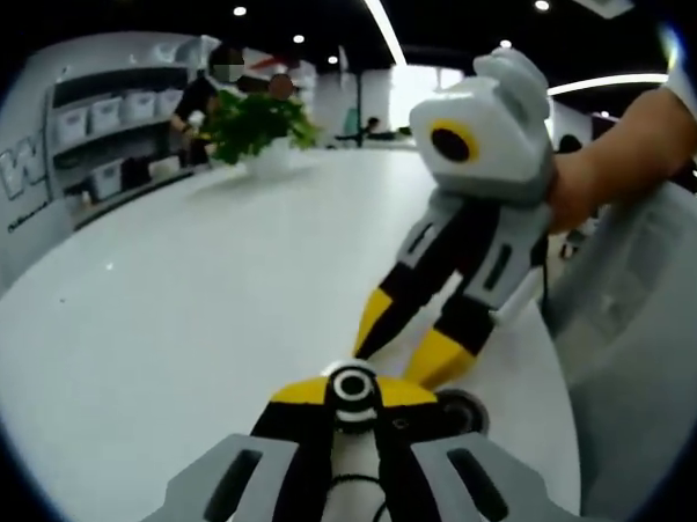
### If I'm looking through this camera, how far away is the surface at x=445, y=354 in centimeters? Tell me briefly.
That's 10.6 centimetres.

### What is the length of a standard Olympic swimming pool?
A standard Olympic swimming pool is 50 metres long.

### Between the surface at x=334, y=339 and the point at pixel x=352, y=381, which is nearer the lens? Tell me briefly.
The point at pixel x=352, y=381 sits closer.

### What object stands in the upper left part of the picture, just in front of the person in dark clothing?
It is a leafy green plant in a white pot.

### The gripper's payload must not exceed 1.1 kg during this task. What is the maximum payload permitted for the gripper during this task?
1.1 kg

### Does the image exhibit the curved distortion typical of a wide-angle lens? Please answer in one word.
Yes

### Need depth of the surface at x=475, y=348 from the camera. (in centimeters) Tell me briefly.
Close to 10.1 centimetres.

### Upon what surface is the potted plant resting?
A smooth white tabletop

